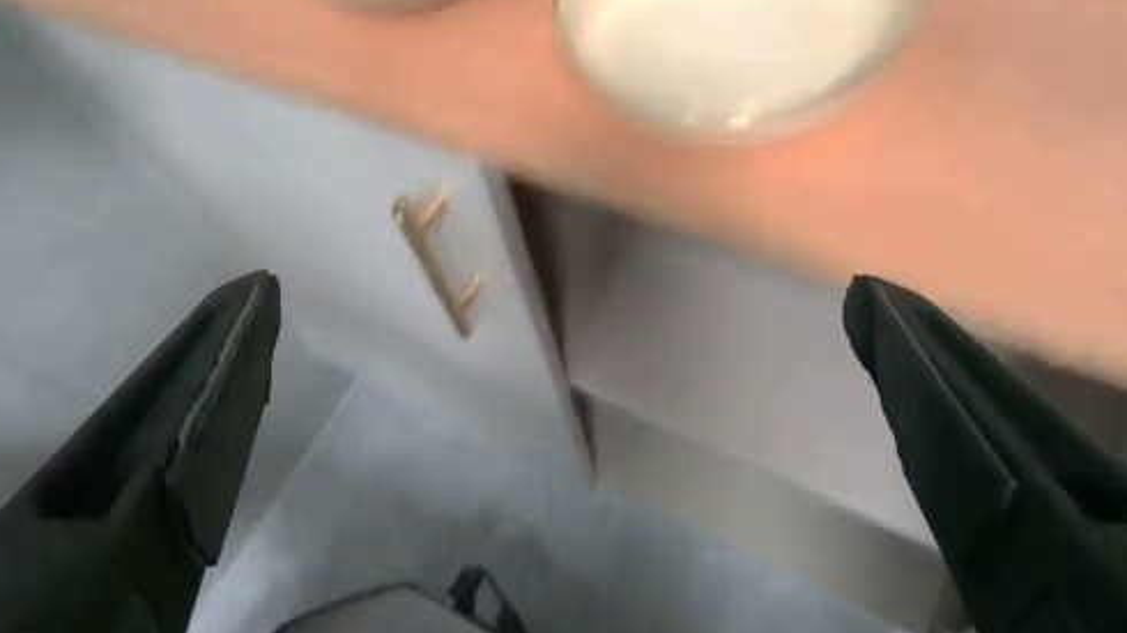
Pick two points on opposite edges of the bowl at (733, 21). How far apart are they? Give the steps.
Real size ≈ 14.4 cm
Edge pixels: (560, 21), (914, 21)
Apparent size = 914 - 560 = 354 px
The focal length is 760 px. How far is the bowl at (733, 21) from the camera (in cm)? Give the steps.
Distance = focal length · real size / apparent size = 760 · 14.4 / 354 = 30.9 cm
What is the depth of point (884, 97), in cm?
31.4
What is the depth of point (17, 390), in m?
0.667
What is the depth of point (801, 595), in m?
0.878
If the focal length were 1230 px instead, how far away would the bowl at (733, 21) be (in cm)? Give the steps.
Distance = focal length · real size / apparent size = 1230 · 14.4 / 354 = 50.0 cm
